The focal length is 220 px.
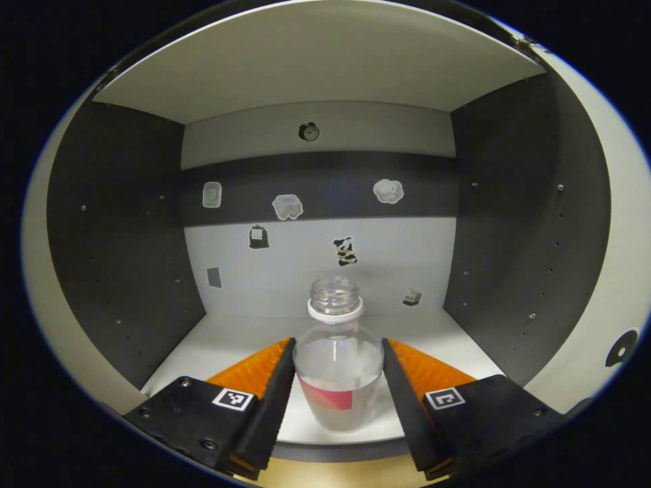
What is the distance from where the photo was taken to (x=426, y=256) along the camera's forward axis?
0.33 m

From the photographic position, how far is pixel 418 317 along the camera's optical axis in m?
0.35

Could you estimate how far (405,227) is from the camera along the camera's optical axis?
319 mm

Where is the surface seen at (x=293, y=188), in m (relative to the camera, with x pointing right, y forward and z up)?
(-0.048, 0.312, 0.094)

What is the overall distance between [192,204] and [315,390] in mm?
361

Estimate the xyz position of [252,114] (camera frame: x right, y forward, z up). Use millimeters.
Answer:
(-124, 285, 242)

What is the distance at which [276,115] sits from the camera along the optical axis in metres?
0.28

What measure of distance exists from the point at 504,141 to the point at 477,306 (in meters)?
0.26

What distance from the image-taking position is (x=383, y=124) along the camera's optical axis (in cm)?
28.1

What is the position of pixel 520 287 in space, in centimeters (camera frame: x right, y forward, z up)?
(21.9, 16.6, -5.5)

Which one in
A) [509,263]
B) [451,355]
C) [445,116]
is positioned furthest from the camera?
[445,116]

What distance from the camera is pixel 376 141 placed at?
0.29m

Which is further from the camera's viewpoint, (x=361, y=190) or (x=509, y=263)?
(x=361, y=190)

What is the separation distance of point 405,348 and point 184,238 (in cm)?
38.7

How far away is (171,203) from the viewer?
297mm

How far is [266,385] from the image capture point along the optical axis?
0.08 m

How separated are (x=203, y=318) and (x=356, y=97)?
20.82 inches

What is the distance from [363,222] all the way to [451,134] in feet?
0.77

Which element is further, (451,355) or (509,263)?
(451,355)

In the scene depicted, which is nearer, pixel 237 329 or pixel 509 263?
pixel 509 263

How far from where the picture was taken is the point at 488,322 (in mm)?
218

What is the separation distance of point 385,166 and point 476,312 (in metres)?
0.29

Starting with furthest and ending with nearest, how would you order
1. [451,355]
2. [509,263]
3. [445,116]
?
[445,116], [451,355], [509,263]
